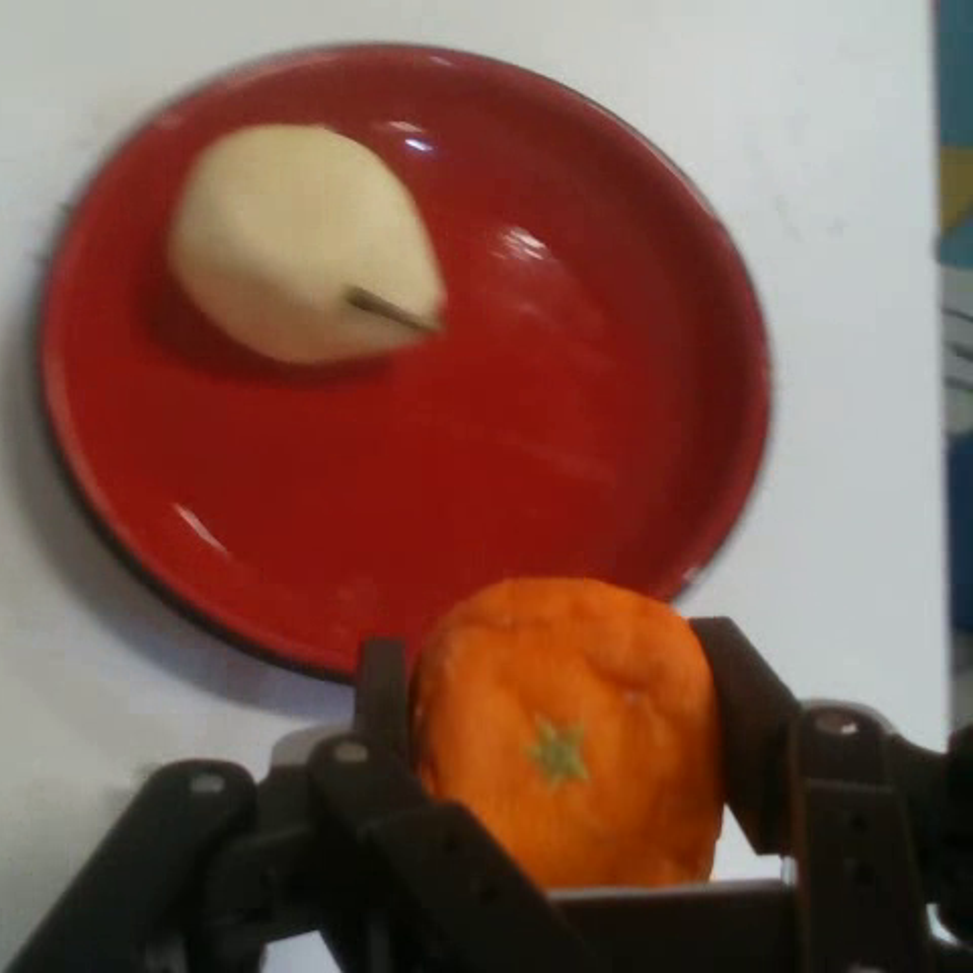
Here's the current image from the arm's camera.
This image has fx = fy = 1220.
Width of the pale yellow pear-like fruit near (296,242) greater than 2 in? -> Yes.
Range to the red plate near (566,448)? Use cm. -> About 42.5 cm.
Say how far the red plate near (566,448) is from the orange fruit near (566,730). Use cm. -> About 27.6 cm.
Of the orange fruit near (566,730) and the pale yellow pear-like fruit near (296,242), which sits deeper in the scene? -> The pale yellow pear-like fruit.
